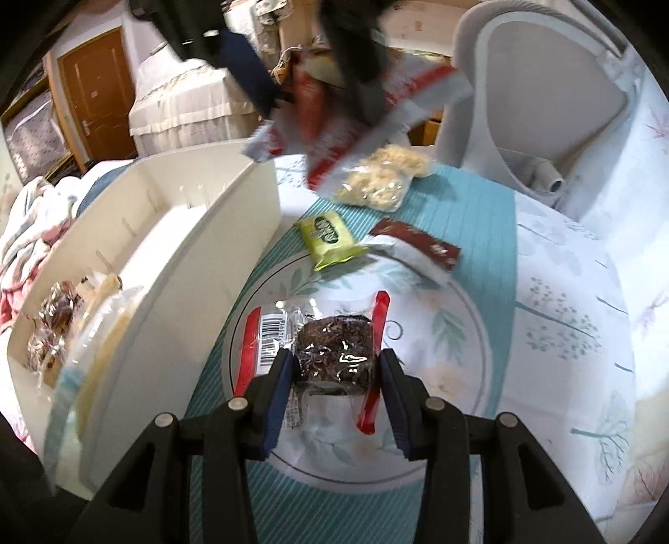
Query: How much extra distance from the camera does the plate at (x=460, y=335) have compared with the dark wrapped cake at (x=335, y=347), in inches? Answer in JSON.
Result: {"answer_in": 2.5}
Query: distance from camera to pixel (x=431, y=321), in inches? Answer in JSON.
Result: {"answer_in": 7.4}
Query: Which is closest to the camera between pixel (x=175, y=181) and pixel (x=257, y=193)? Answer in JSON.
Result: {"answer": "pixel (x=257, y=193)"}
Query: Along the viewing direction, how far away is pixel (x=412, y=188), in inches? Answer in JSON.
Result: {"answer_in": 11.4}
